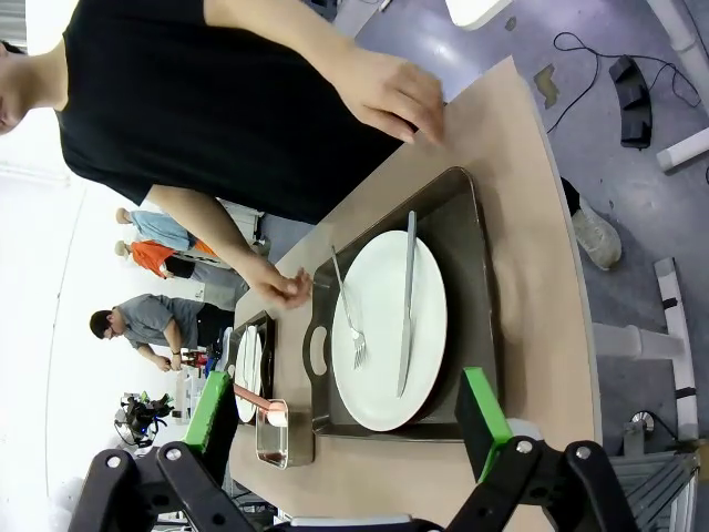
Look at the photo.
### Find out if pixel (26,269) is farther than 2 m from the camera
yes

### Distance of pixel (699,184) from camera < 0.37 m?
no

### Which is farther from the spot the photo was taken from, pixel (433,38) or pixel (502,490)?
pixel (433,38)

